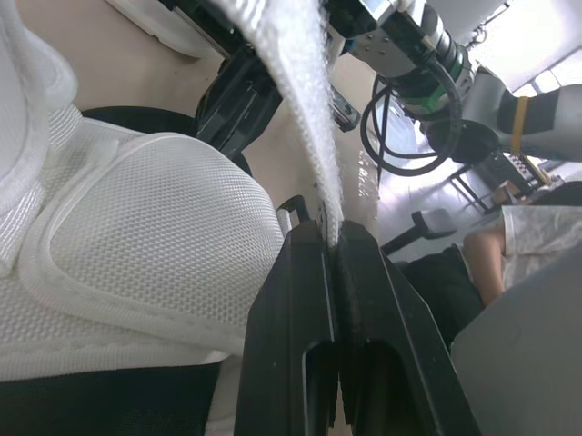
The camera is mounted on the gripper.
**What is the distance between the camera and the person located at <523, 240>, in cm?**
Roughly 93.6 centimetres

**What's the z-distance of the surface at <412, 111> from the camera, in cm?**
Roughly 32.2 centimetres

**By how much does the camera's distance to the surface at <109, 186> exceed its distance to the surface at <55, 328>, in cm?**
Roughly 2.2 centimetres

